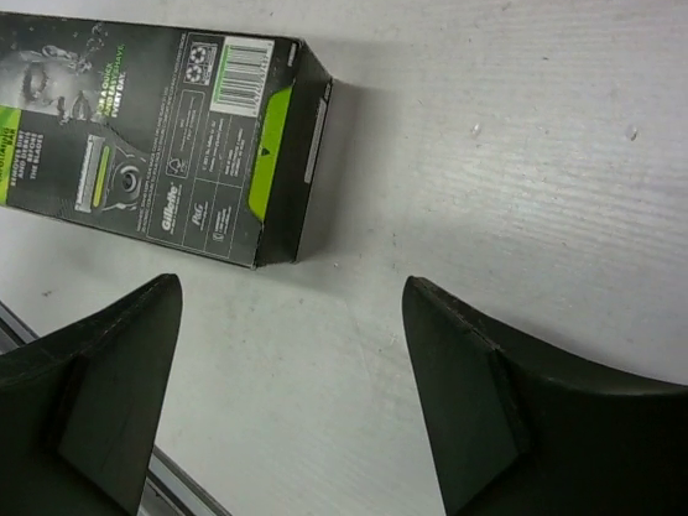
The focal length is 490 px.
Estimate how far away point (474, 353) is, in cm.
8.9
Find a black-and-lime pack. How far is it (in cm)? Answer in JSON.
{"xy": [172, 137], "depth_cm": 21.1}
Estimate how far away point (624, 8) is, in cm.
16.8
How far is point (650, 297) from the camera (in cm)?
15.4
